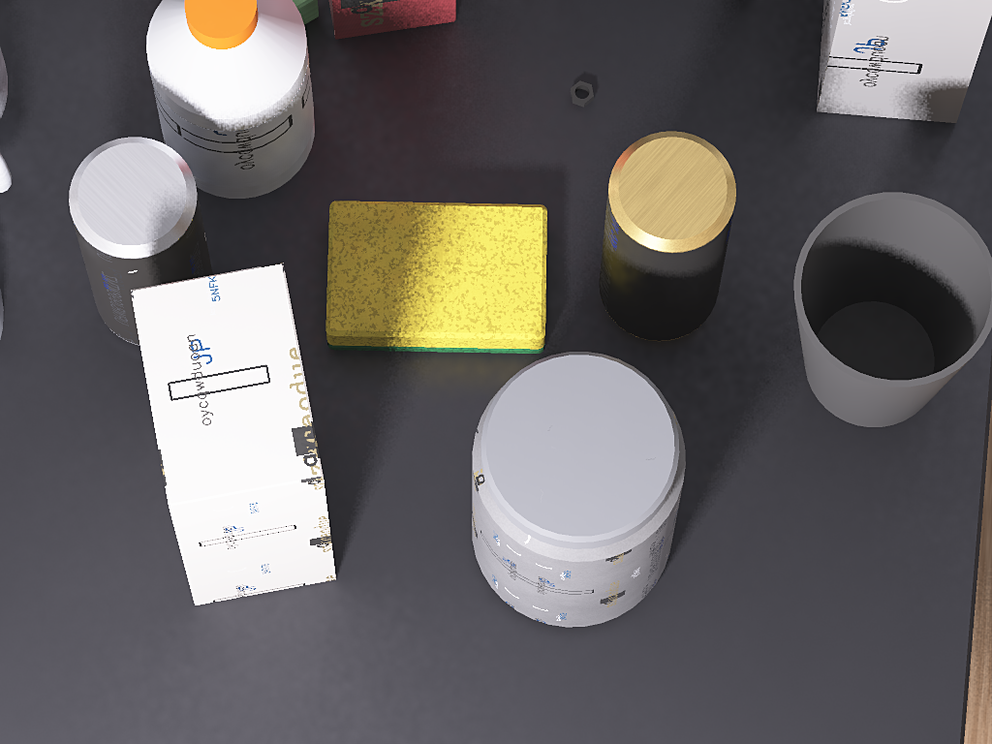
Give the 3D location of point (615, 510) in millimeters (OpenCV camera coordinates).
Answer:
(48, 55, 1687)

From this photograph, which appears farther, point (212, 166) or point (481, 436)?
point (212, 166)

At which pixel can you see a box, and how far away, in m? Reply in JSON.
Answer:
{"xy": [235, 433], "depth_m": 1.666}

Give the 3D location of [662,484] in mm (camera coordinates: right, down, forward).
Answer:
(67, 45, 1690)

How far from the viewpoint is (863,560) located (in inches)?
72.02

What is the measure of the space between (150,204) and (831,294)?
309mm

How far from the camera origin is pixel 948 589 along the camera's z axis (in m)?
1.826

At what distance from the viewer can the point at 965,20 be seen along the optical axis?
176.8 centimetres

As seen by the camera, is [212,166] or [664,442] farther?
[212,166]

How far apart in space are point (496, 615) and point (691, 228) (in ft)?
0.671

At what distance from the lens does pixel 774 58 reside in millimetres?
1895

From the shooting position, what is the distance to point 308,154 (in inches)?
74.03

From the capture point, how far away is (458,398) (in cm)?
184.9

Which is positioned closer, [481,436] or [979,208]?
[481,436]

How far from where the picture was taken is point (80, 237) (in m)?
1.740

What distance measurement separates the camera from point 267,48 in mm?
1765

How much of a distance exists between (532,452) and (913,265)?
221 millimetres

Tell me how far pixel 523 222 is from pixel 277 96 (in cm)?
13.6
